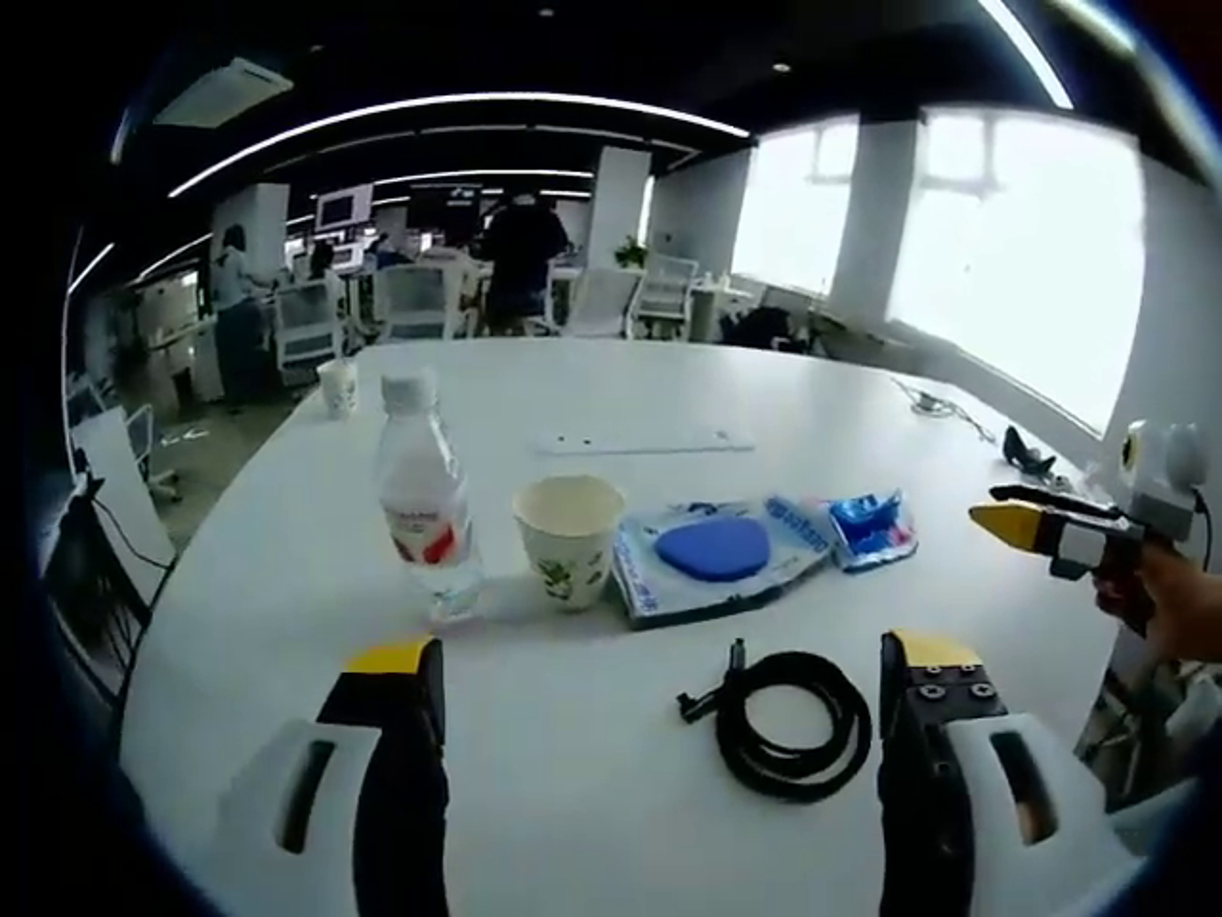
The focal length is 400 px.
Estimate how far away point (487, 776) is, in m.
0.164
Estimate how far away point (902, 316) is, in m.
2.228
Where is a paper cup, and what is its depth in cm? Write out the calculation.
Location: (566, 516)
Opposite edges: (568, 476), (568, 608)
Span in pixels = 608 - 476 = 132 px
True span ≈ 9.6 cm
Distance from the camera = focal length * true span / span in pixels = 400 * 9.6 / 132 = 29.1 cm
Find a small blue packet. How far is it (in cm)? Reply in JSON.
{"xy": [871, 533], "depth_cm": 40.0}
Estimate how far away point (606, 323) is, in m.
2.217
